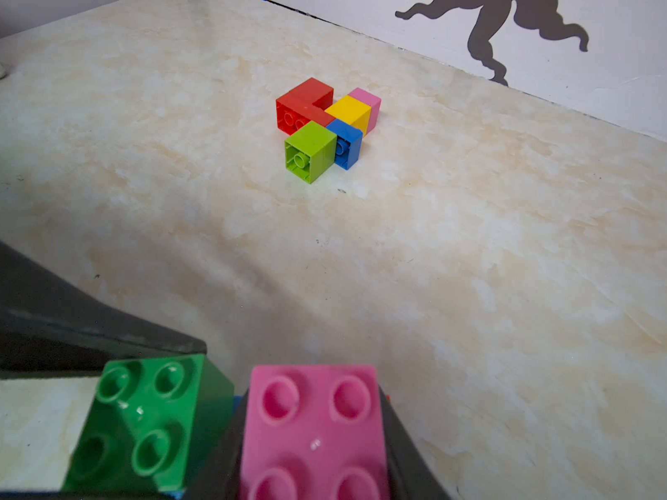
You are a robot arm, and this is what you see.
Given 0.14 meters, is the point at (x=635, y=347) nearer the camera than that? Format: JSON Answer: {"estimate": false}
Given 0.09 meters, is the point at (x=586, y=340) nearer the camera than that? Format: JSON Answer: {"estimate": false}
Given 0.095 meters, is the point at (x=440, y=372) nearer the camera than that? Format: JSON Answer: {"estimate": false}
